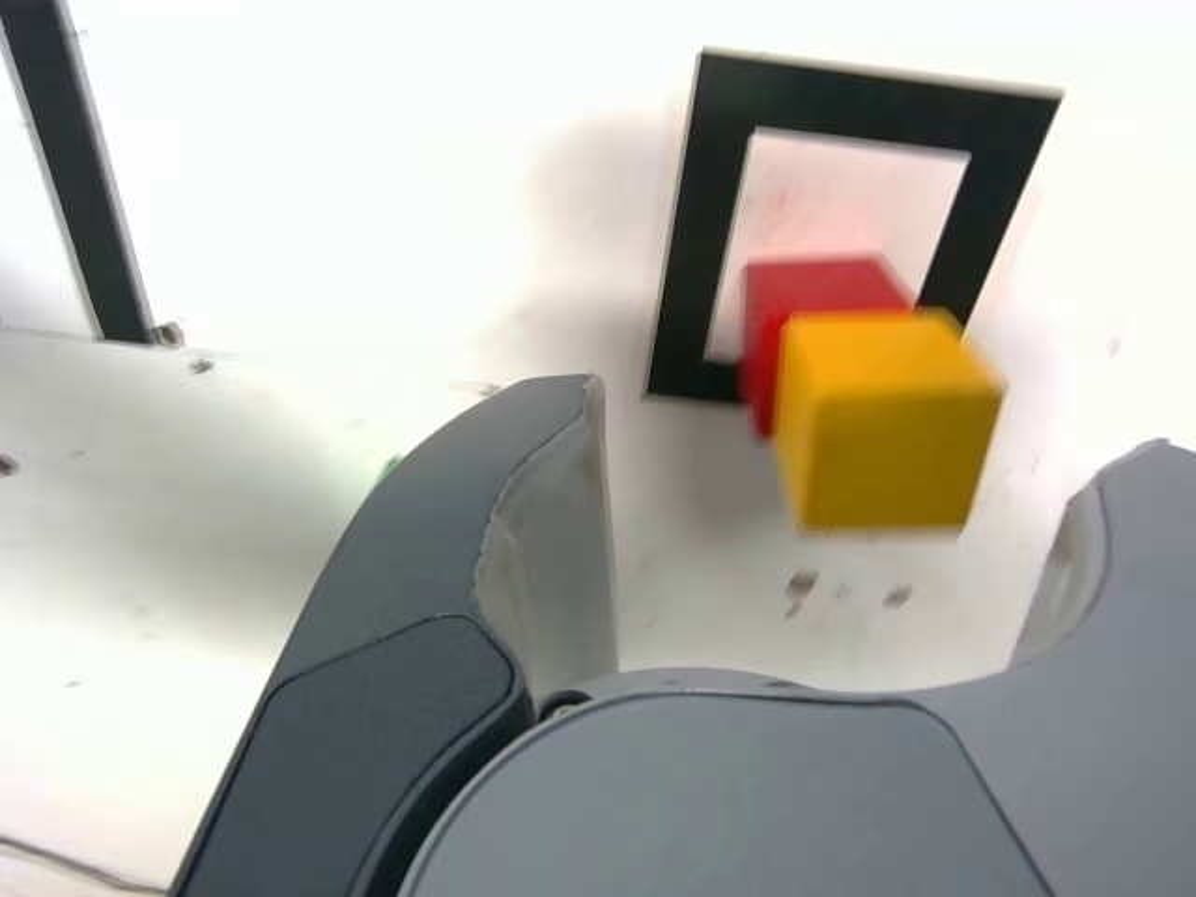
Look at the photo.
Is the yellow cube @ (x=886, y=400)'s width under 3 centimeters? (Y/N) N
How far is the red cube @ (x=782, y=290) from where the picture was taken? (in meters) Its depth is about 0.203 meters.
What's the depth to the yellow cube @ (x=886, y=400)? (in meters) About 0.155 meters from the camera.
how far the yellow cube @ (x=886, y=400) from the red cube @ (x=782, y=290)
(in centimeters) Around 5.9 centimeters.
